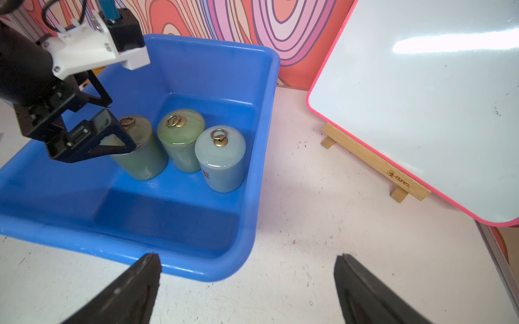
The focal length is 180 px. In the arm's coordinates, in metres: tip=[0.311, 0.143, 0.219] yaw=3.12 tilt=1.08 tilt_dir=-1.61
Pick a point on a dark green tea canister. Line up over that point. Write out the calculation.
Dark green tea canister: at (143, 157)
Going straight down, the gripper lands at: (247, 287)
Gap right in the image ≈ -0.176 m
Gap up in the image ≈ 0.163 m
Image right, in the arm's axes = (cos(yaw), sin(yaw)) = (cos(3.12), sin(3.12)) = (-1.000, 0.022)
Image up, in the arm's axes = (-sin(yaw), cos(yaw)) = (-0.022, -1.000)
Move = gap right × image right + gap up × image up = -0.176 × (-1.000, 0.022) + 0.163 × (-0.022, -1.000) = (0.172, -0.167) m
Target = tip + move = (0.311, 0.143) + (0.172, -0.167) = (0.483, -0.024) m
Distance to move = √(0.172² + (-0.167)²) = 0.240 m
Lined up to begin with (within 0.02 m)? 0.240 ≥ 0.02, so no
